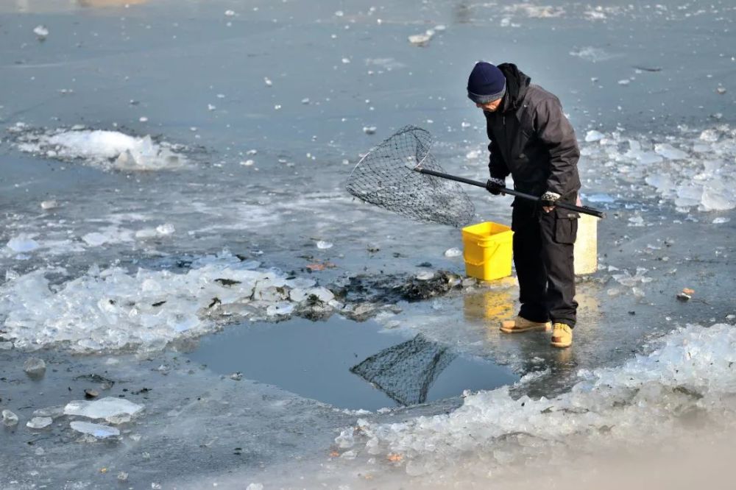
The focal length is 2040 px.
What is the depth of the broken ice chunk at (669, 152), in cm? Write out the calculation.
Edge pixels: (655, 144), (685, 158)
Real size ≈ 31.8 cm
Apparent size = √((685 − 655)² + (158 − 144)²) = 33 px
Depth = focal length × real size ÷ apparent size = 2040 × 31.8 ÷ 33 = 1965.8 cm
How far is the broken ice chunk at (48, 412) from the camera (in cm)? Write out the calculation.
Edge pixels: (32, 414), (63, 411)
Real size ≈ 16.8 cm
Apparent size = √((63 − 32)² + (414 − 411)²) = 31 px
Depth = focal length × real size ÷ apparent size = 2040 × 16.8 ÷ 31 = 1105.5 cm
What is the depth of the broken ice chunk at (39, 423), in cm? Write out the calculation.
Edge pixels: (26, 422), (52, 422)
Real size ≈ 13.5 cm
Apparent size = 52 − 26 = 26 px
Depth = focal length × real size ÷ apparent size = 2040 × 13.5 ÷ 26 = 1059.2 cm
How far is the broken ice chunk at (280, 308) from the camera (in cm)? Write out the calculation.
Edge pixels: (266, 310), (294, 307)
Real size ≈ 19.1 cm
Apparent size = √((294 − 266)² + (310 − 307)²) = 28 px
Depth = focal length × real size ÷ apparent size = 2040 × 19.1 ÷ 28 = 1391.6 cm
